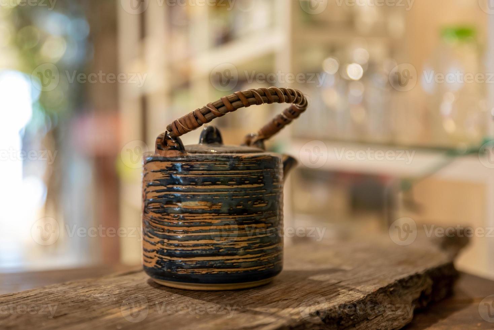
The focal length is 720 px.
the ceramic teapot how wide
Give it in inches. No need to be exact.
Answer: 5
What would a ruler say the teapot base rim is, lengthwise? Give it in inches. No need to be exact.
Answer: 4
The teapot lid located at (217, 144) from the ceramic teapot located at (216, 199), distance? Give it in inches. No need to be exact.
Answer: 2
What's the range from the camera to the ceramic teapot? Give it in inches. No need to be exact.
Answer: 23
